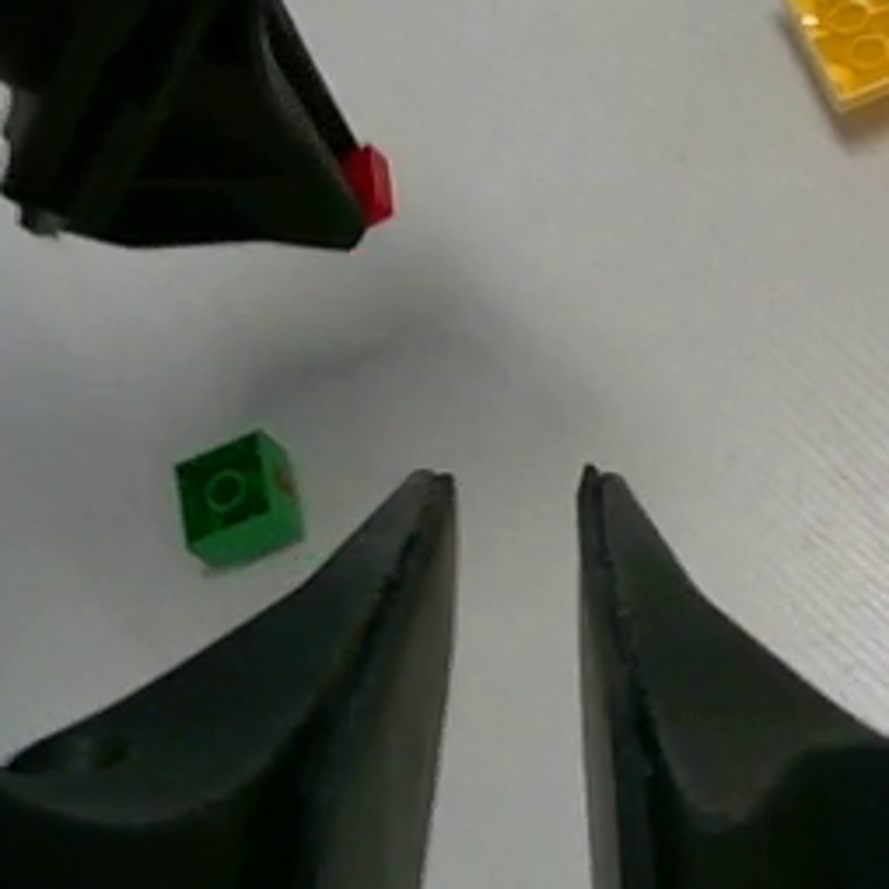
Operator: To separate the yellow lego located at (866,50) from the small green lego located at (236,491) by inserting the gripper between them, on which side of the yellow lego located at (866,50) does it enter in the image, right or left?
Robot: Left.
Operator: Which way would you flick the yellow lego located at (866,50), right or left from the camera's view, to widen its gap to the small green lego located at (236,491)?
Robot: Right.
